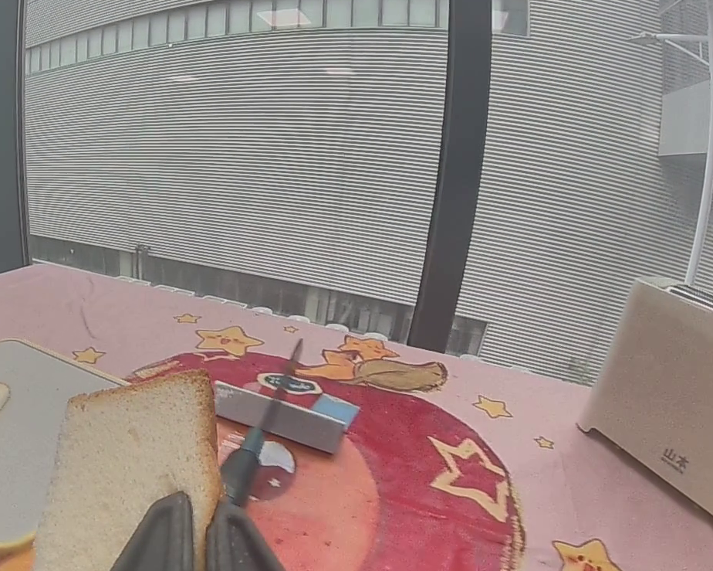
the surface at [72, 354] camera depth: 0.357 m
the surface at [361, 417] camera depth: 0.375 m
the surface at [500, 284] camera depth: 0.903 m
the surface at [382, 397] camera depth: 0.416 m
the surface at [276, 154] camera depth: 0.962 m
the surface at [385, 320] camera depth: 1.013 m
